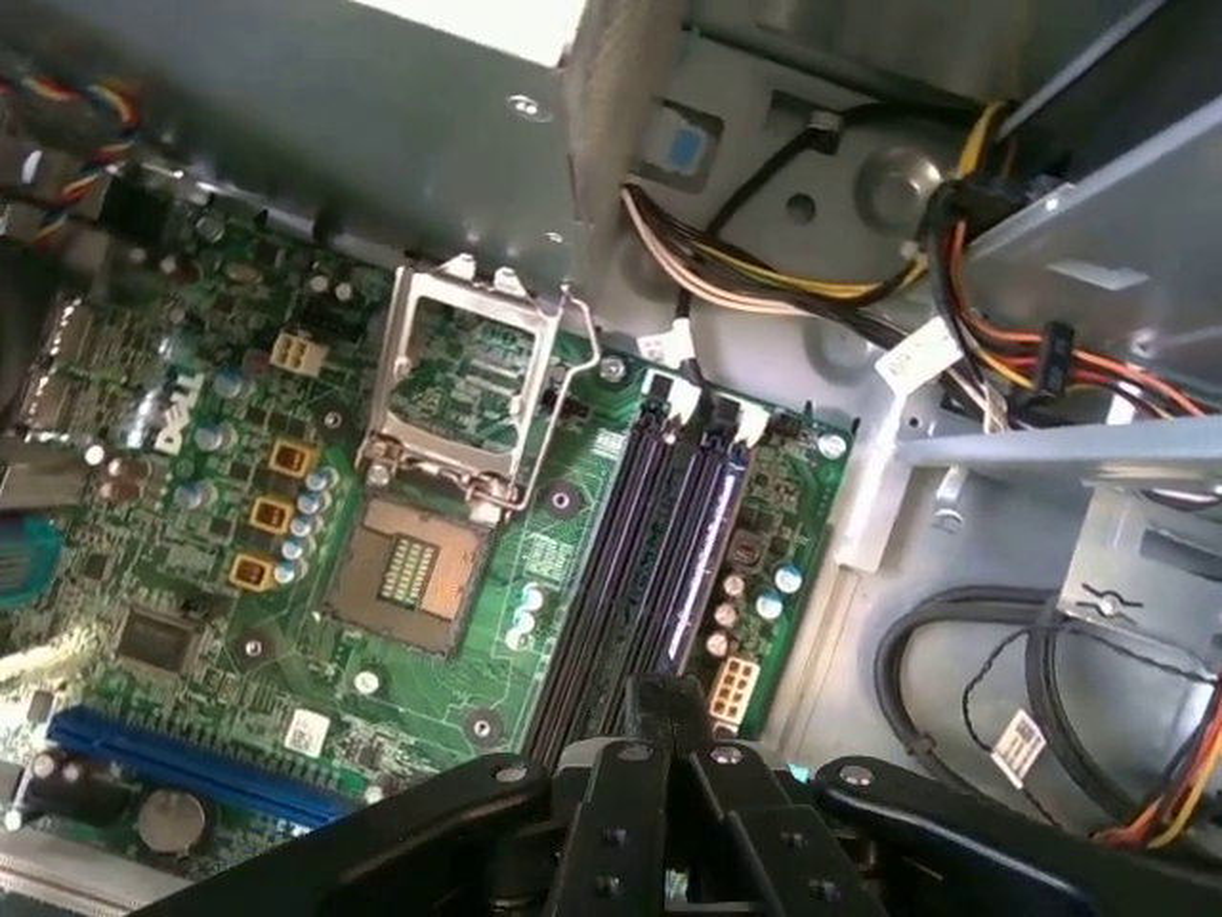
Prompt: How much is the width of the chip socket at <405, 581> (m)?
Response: Just about 0.041m.

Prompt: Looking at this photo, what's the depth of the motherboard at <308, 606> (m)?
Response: It's roughly 0.234m from the lens.

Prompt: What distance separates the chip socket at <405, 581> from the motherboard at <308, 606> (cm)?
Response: Somewhere around 3.2cm.

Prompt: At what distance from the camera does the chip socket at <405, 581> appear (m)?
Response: I'd say 0.234m.

